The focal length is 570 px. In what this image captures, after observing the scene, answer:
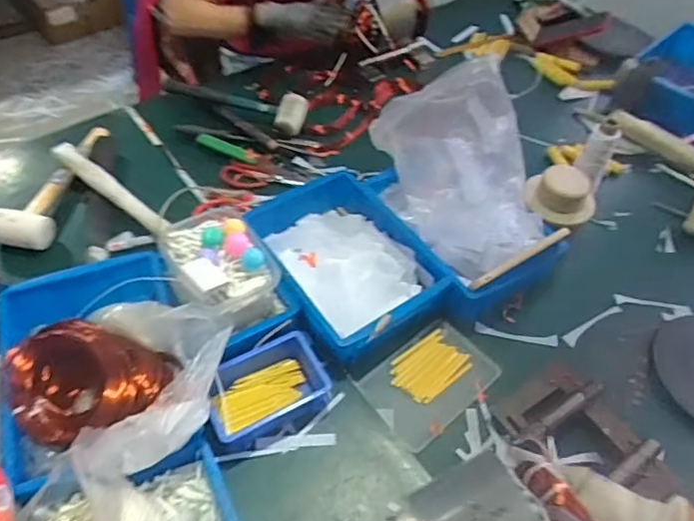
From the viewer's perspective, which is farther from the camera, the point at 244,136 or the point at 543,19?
the point at 543,19

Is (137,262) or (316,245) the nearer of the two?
(137,262)

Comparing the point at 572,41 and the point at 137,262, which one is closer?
the point at 137,262

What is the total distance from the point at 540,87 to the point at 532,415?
2.960ft

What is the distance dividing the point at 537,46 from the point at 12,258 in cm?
124.3

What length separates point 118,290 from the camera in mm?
791

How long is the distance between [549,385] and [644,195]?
1.821 ft

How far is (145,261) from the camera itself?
78.2cm

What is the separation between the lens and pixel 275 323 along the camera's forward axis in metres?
0.76

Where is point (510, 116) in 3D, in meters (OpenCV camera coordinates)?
(0.265, -0.234, 0.922)

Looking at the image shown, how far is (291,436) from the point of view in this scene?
716mm

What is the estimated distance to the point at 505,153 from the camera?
0.90 m

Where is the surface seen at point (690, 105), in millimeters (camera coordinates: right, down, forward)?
(726, -328, 1205)

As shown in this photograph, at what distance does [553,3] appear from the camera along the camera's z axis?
1601 mm

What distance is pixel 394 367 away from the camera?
0.80 meters

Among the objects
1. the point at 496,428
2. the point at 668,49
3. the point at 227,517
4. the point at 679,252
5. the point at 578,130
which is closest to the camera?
the point at 227,517

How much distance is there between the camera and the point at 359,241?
2.959 feet

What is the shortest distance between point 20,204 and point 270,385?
620 mm

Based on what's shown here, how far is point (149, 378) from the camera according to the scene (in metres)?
0.68

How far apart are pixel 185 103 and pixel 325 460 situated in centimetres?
75.5

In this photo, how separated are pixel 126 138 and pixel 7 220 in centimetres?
28.4

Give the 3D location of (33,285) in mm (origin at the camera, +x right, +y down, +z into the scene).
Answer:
(-414, 34, 749)

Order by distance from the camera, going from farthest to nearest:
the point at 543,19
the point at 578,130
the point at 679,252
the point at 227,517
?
1. the point at 543,19
2. the point at 578,130
3. the point at 679,252
4. the point at 227,517
